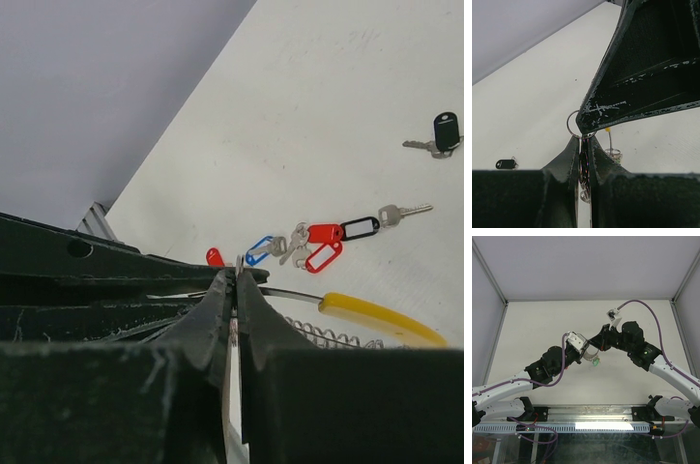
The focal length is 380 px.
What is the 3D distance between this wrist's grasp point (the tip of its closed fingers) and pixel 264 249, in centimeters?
32.7

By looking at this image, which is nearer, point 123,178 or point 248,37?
point 248,37

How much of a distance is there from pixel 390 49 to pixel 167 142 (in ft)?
1.288

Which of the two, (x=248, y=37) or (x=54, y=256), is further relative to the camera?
(x=248, y=37)

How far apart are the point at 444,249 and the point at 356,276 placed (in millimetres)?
89

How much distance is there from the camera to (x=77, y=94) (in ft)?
2.129

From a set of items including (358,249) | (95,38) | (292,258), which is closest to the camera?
(358,249)

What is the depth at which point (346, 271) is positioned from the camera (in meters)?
0.404

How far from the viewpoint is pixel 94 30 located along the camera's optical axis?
0.612 m

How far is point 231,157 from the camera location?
1.879 ft

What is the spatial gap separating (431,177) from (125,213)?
513 mm

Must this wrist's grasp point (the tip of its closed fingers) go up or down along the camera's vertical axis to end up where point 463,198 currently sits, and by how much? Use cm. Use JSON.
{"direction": "up", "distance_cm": 5.1}

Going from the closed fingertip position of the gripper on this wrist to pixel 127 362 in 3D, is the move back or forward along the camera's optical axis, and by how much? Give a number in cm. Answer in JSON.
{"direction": "back", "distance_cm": 11.6}

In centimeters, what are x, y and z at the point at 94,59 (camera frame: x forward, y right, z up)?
(63.6, -23.0, 29.1)

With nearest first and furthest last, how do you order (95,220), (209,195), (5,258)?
(5,258)
(209,195)
(95,220)

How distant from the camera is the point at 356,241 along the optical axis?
0.408 m

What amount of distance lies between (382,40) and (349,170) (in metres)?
0.183

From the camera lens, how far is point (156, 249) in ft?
2.008

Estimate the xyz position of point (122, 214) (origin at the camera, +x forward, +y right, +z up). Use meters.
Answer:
(0.704, -0.204, 0.033)

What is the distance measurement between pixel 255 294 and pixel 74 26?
64.1cm

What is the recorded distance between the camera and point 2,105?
0.600m

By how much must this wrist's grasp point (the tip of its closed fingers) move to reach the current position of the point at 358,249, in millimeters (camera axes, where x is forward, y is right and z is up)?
(254, 136, 0)

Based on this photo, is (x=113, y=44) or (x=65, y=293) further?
(x=113, y=44)

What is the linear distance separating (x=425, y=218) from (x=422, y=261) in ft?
0.148

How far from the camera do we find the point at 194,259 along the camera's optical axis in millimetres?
549

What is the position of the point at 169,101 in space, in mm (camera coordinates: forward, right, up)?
(749, -123, 258)

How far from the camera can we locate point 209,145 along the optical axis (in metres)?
0.614
